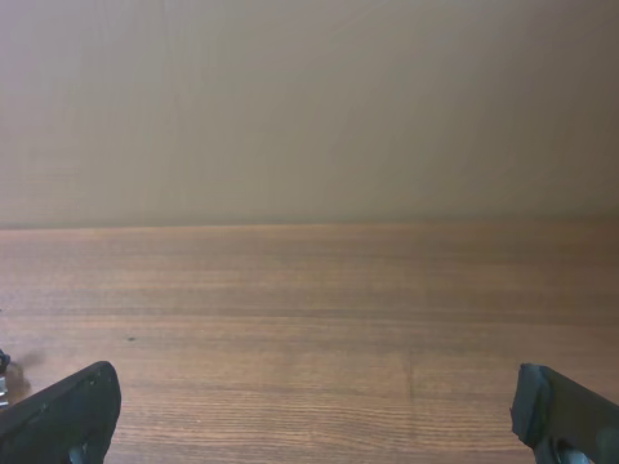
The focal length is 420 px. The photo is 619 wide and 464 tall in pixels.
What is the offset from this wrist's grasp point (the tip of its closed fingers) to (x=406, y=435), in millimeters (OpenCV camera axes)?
(66, 110, 199)

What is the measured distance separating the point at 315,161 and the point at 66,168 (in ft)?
1.254

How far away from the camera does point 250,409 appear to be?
325 mm

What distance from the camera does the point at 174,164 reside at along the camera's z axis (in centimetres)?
63.1

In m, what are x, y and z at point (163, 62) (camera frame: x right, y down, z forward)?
(-0.197, -0.229, 0.566)

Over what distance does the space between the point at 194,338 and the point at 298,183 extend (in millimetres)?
297

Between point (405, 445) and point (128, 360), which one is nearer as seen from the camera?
point (405, 445)

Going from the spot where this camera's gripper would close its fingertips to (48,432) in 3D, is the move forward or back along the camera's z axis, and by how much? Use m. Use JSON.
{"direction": "back", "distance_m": 0.023}

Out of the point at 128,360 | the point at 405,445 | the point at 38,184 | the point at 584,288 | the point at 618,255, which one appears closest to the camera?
the point at 405,445

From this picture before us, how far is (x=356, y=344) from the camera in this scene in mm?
384

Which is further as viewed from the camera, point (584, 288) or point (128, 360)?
point (584, 288)

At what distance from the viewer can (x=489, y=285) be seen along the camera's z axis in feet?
1.502

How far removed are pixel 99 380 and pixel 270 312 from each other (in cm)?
35.5

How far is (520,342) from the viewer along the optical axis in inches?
14.66

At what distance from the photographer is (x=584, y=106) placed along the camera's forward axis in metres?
0.544

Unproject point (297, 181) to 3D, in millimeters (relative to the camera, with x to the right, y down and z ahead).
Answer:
(-18, -76, 626)

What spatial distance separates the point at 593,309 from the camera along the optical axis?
40.6 centimetres

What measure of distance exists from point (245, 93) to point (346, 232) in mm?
239

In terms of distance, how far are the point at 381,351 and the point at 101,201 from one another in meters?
0.515

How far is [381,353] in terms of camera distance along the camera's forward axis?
1.216ft

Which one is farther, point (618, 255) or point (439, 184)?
point (439, 184)

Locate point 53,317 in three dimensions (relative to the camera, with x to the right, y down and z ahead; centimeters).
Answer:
(-27.4, 9.2, 45.5)

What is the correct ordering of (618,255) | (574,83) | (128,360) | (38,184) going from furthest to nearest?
(38,184), (574,83), (618,255), (128,360)

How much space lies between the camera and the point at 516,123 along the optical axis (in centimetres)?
56.2

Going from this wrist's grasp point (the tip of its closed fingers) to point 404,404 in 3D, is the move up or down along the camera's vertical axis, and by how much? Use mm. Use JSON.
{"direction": "down", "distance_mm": 98}

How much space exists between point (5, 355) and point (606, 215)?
2.489ft

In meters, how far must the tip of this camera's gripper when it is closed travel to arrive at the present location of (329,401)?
0.252
